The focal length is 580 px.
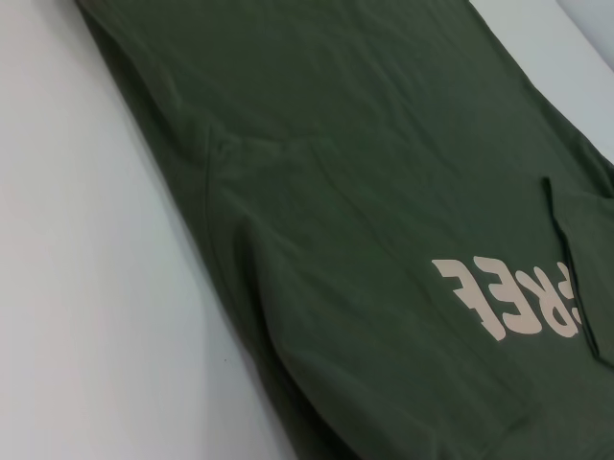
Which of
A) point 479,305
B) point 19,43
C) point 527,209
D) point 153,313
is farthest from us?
point 527,209

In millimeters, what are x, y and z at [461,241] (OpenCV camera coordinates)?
(99, 5, 360)

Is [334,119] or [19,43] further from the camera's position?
[334,119]

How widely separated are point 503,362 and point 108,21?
269mm

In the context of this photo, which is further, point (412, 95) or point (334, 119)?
point (412, 95)

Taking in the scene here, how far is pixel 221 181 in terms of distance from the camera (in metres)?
0.274

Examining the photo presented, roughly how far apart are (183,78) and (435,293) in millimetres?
175

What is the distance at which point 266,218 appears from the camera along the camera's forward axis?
276 mm

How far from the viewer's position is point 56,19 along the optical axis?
11.19 inches

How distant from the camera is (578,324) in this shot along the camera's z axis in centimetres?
37.5

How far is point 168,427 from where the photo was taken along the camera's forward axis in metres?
0.195

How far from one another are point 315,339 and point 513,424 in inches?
4.55

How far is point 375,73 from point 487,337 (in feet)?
0.723

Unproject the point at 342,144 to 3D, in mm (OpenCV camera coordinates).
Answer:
(26, -54, 354)

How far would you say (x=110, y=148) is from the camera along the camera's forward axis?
25.3 cm

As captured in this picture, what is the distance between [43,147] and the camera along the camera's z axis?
23.5 centimetres

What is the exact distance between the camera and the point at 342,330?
0.842 feet

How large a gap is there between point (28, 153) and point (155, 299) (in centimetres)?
7.6

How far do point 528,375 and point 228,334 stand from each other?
0.174 m

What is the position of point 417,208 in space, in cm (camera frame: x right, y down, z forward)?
(7.1, -1.5, 35.5)

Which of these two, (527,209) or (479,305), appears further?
(527,209)

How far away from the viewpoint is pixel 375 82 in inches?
16.88

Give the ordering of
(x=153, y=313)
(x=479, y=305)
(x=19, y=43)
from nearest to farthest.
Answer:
(x=153, y=313)
(x=19, y=43)
(x=479, y=305)
